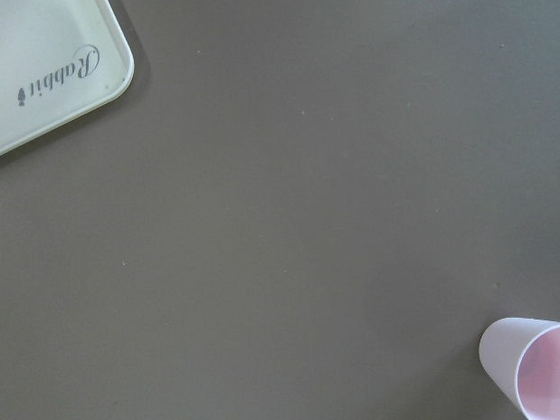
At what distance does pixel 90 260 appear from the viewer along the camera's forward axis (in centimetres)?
37.7

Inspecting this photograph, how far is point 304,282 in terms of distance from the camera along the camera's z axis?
0.37 metres

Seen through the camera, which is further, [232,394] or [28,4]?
[28,4]

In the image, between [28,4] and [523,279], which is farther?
[28,4]

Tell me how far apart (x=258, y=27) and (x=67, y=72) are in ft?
0.59

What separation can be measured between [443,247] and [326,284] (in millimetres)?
108

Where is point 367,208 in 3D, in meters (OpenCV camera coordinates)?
(0.078, -0.001, 0.372)

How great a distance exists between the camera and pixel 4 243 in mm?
380

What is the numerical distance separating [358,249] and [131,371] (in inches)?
8.92

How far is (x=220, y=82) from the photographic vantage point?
384mm

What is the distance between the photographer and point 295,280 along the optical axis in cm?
37.0

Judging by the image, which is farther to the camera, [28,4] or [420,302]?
[28,4]

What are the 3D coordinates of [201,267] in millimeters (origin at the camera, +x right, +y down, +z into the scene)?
(-70, 51, 373)

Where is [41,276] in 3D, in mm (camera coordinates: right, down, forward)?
(-214, 60, 377)

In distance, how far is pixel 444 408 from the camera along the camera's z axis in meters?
0.36

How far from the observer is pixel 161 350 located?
0.37 metres

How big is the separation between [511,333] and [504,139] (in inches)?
6.57

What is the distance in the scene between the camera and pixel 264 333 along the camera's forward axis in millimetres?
368

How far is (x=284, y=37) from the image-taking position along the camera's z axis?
1.263 feet

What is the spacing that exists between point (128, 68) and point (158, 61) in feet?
0.09

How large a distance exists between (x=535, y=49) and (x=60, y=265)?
0.47 m
